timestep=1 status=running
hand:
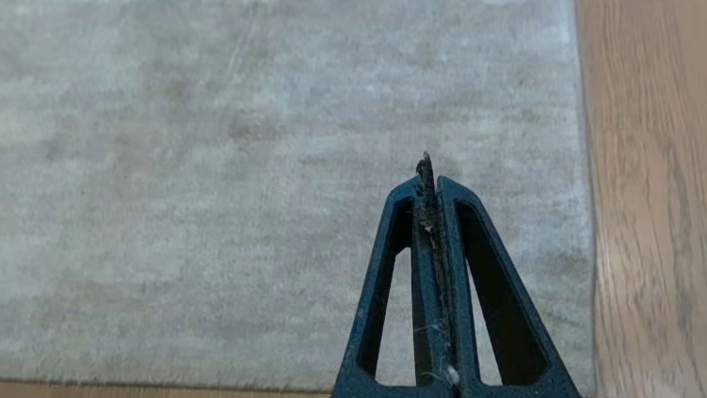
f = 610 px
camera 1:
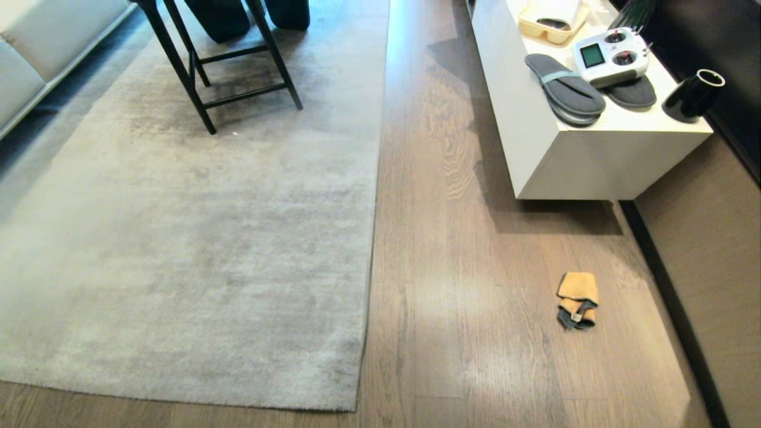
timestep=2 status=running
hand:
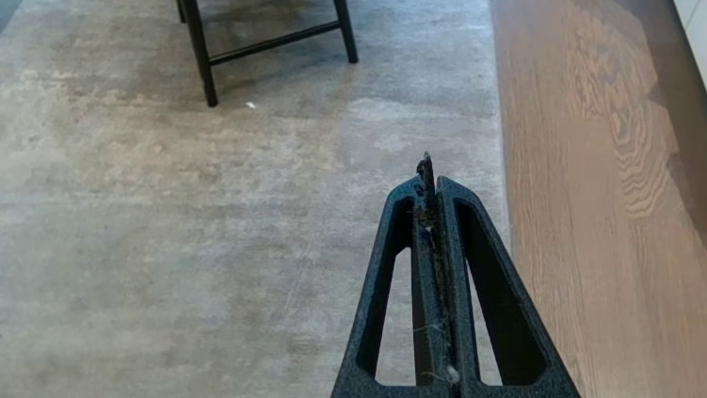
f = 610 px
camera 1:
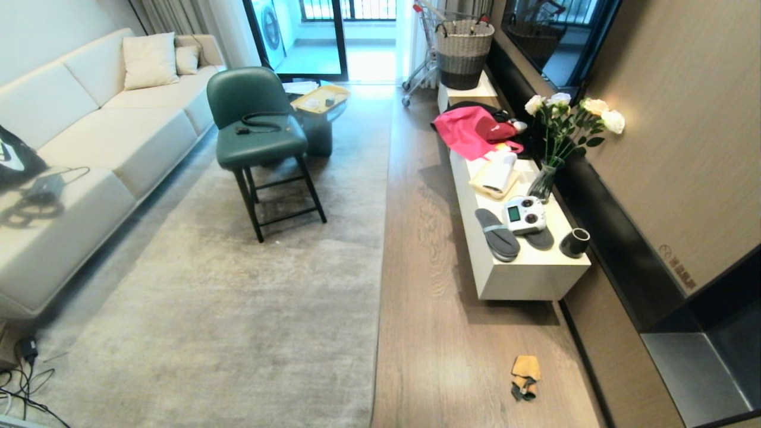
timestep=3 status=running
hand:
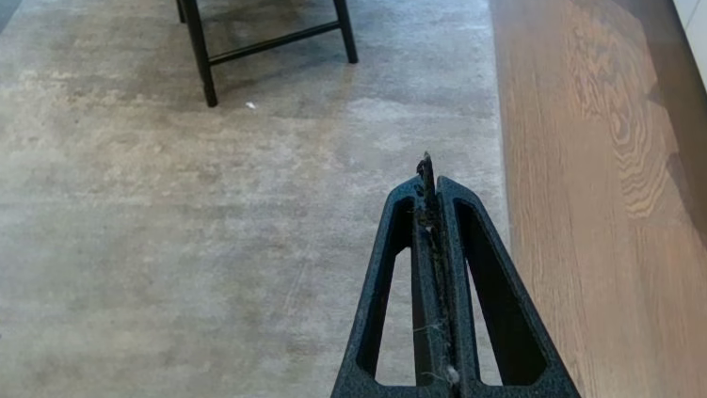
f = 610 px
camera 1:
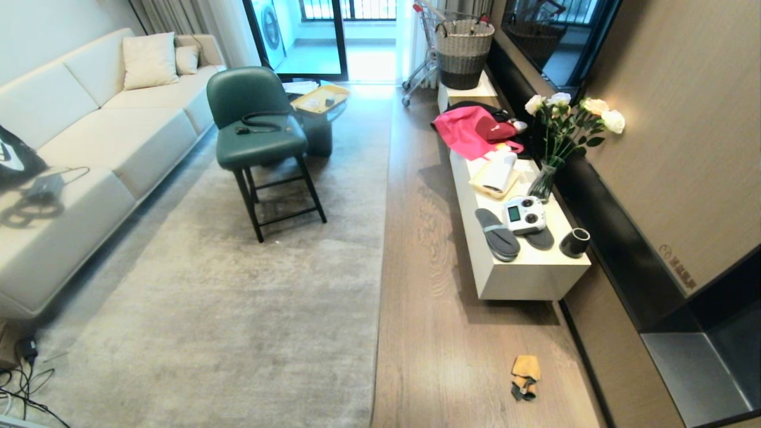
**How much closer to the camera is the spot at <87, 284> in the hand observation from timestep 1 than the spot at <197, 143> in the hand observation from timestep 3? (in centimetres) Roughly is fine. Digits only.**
81

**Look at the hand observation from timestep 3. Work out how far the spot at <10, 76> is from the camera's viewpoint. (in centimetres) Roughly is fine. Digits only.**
175

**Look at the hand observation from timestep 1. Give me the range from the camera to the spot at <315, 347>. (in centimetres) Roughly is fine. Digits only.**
69

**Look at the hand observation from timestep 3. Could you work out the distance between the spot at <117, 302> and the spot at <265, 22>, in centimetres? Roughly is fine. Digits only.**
93

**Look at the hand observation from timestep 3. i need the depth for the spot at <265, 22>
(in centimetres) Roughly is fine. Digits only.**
181

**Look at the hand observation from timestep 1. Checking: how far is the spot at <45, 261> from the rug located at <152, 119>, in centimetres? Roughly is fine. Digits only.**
23

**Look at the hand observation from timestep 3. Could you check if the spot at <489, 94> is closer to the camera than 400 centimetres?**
Yes.

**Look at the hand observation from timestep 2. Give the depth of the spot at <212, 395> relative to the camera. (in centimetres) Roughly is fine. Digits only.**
117

